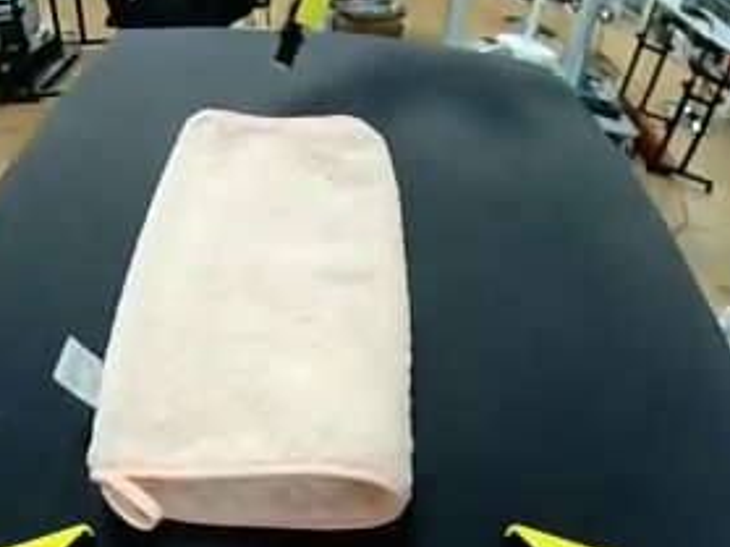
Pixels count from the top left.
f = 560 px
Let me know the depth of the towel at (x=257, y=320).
12.6 in or so.
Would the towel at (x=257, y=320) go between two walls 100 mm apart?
No.
